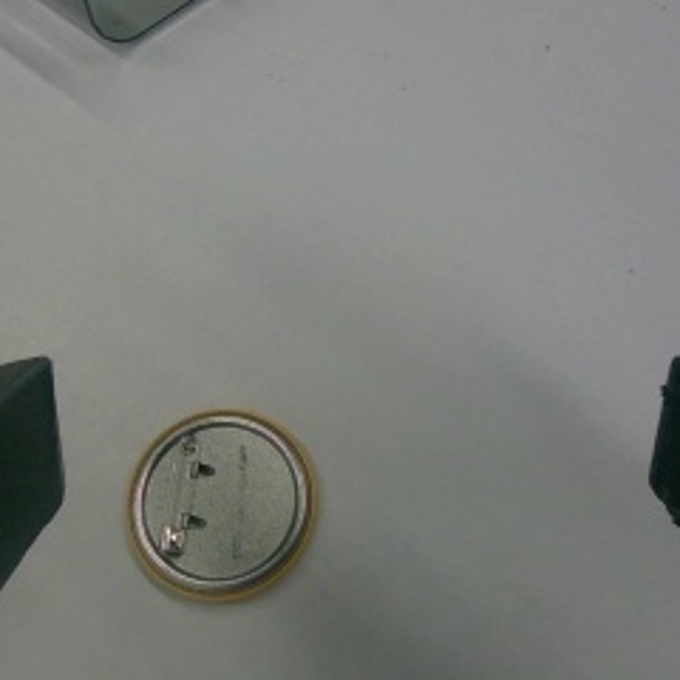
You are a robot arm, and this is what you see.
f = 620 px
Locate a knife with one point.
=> Not in view.
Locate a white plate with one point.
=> Not found.
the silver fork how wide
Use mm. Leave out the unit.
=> Not found.
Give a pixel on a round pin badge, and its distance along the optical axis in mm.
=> (219, 508), 146 millimeters
